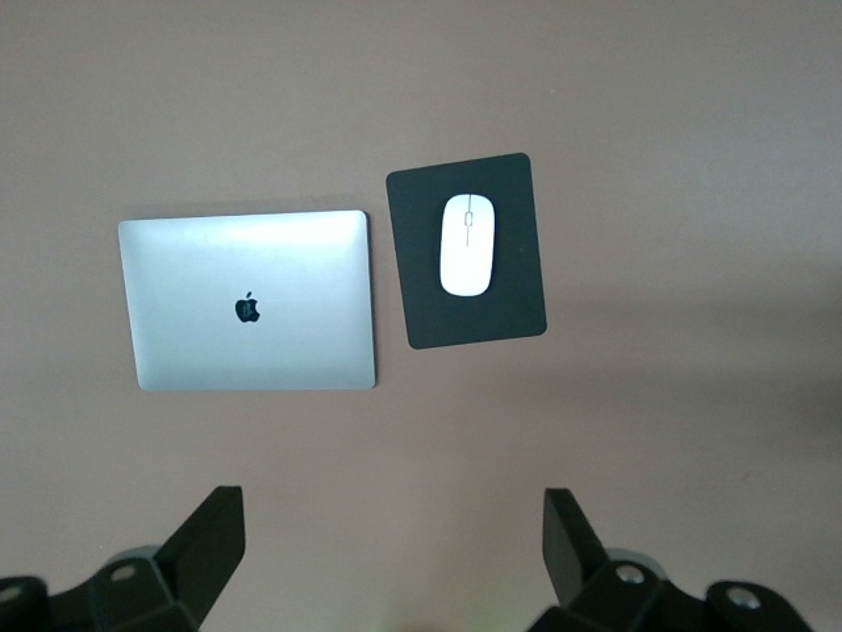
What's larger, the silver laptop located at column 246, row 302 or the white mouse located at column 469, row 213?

silver laptop

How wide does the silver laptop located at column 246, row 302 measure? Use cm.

21

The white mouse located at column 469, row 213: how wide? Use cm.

6

